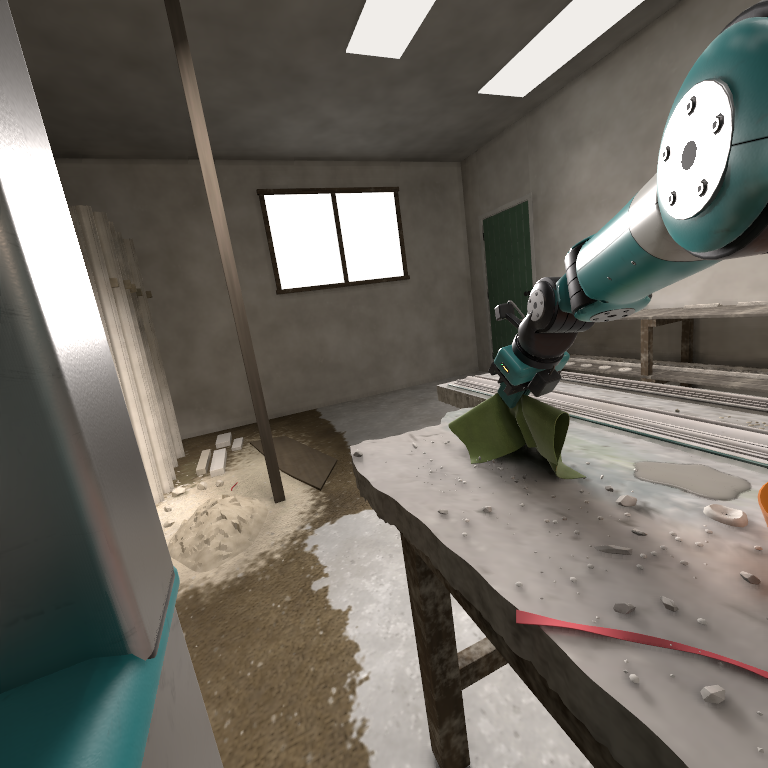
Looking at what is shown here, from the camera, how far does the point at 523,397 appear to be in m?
0.576

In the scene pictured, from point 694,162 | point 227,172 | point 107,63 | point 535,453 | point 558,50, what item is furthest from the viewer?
point 227,172

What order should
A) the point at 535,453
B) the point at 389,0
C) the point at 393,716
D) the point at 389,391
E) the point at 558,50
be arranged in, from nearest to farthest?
the point at 535,453 < the point at 393,716 < the point at 389,0 < the point at 558,50 < the point at 389,391

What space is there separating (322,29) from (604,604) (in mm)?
3107

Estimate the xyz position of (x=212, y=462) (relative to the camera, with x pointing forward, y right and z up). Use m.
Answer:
(2.999, -1.406, -0.644)

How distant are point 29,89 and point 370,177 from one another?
4.923 m

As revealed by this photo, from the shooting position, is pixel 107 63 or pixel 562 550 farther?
pixel 107 63

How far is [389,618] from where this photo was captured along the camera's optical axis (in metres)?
1.322

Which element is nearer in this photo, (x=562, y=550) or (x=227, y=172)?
(x=562, y=550)

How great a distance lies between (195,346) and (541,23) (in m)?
3.962

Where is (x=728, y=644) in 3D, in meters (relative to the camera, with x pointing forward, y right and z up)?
(0.286, 0.270, -0.204)

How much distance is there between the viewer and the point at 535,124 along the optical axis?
3644 millimetres

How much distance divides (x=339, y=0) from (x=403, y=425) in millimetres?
2914

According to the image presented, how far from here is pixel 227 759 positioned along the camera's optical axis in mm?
959

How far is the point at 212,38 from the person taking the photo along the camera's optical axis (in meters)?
2.196

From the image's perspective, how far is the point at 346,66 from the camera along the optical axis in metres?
2.615

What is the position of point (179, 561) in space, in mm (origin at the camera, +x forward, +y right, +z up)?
(1831, -1024, -888)

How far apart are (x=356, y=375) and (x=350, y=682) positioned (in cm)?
368.8

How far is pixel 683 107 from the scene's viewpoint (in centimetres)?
16.6

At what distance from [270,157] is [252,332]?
1.857 metres

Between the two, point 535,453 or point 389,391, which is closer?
point 535,453

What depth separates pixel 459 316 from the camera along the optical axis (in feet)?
16.753

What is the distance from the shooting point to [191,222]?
3.747m
